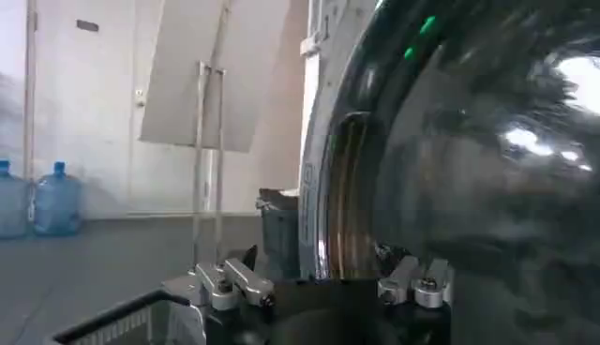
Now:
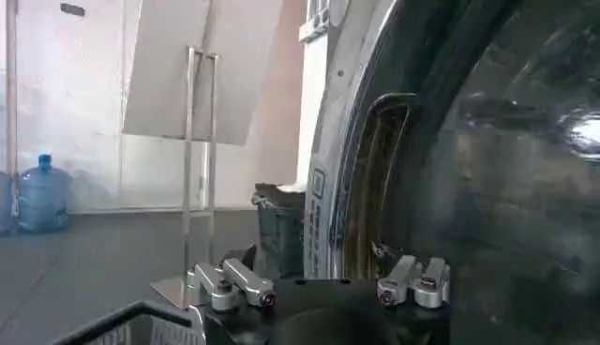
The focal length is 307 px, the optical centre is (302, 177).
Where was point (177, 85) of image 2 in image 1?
[189, 97]
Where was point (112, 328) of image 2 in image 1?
[136, 310]
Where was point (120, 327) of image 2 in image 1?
[142, 310]
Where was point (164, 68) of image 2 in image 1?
[177, 82]
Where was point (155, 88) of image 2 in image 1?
[168, 100]
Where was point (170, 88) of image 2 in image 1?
[182, 100]
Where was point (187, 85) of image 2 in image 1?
[198, 97]
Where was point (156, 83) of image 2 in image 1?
[169, 96]
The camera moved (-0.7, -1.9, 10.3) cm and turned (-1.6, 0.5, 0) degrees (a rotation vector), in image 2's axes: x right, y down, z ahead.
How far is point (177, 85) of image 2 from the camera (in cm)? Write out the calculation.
Match in image 1: (189, 97)
Lens distortion: small
Without the rotation = (189, 97) rotated by (1.6, -0.5, 0) degrees = (185, 87)
Shift in x = 185 - 177 = 8 px, too small to triangulate
Estimated depth ≈ 133.7 cm
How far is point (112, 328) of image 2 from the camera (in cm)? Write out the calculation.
Match in image 1: (136, 310)
Lens distortion: small
Without the rotation = (136, 310) rotated by (1.6, -0.5, 0) degrees = (134, 301)
Shift in y = 301 - 328 = -27 px
Pixels from centre = 301 - 177 = 124 px
Depth = (focal length * move down - pixels from centre * move ahead) / shift = (307 * (-1.9) - 124 * 10.3) / (-27) = (-583.3 - 1277.2) / (-27) = -1860.5 / (-27) = 68.9 cm
